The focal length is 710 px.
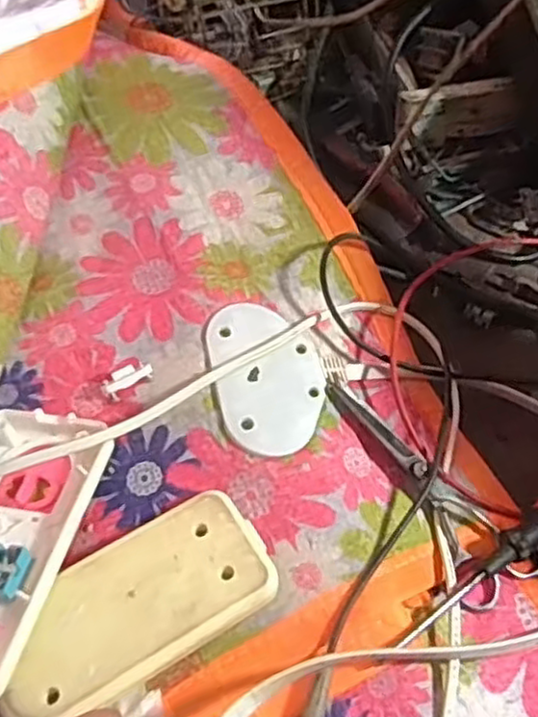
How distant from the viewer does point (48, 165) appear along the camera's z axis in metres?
0.395

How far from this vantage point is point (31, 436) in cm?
34.5

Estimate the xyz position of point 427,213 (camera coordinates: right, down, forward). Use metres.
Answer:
(0.104, -0.092, 0.465)

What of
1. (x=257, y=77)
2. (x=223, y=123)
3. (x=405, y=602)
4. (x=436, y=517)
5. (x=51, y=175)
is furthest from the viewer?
(x=257, y=77)

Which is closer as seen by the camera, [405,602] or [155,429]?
[405,602]

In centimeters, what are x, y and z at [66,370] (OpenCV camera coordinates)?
(-9.6, 0.8, 36.4)

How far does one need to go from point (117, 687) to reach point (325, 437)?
0.143 m

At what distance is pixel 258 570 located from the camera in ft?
0.972

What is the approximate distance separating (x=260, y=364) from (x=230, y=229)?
0.090 m

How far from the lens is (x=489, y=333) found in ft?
1.423

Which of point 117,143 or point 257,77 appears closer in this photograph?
point 117,143

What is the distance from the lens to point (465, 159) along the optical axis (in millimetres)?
517

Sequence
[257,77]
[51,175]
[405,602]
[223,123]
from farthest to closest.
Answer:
[257,77], [223,123], [51,175], [405,602]

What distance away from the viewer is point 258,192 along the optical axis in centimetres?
42.2

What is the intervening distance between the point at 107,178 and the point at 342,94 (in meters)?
0.203

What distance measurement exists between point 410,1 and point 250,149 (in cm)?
20.5

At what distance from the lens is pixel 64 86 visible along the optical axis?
0.409 m

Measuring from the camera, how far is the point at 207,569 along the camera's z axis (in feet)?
0.979

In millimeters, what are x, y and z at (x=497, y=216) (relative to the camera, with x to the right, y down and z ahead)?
(158, -97, 488)

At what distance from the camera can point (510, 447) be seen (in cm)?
38.2

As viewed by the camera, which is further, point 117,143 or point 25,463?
point 117,143

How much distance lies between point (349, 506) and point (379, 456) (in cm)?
3.8
